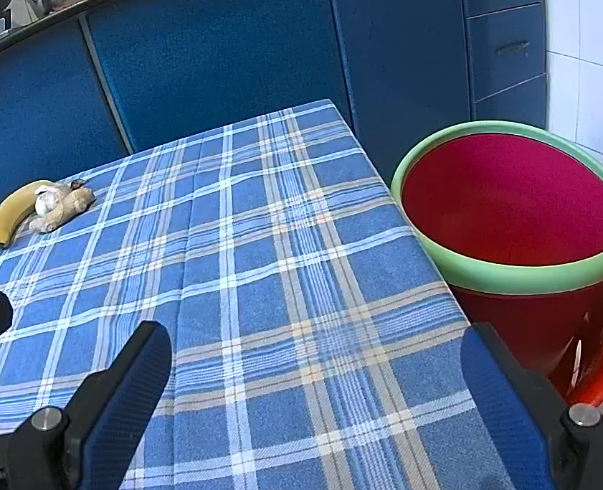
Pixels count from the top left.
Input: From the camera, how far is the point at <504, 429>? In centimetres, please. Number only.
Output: 8.4
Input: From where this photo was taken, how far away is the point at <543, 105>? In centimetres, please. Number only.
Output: 125.7
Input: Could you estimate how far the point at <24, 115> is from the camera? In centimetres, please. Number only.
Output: 63.0
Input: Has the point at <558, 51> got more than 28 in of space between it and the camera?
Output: yep
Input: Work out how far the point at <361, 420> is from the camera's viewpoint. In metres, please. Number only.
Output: 0.224
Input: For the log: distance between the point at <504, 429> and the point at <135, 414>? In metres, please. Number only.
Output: 0.083
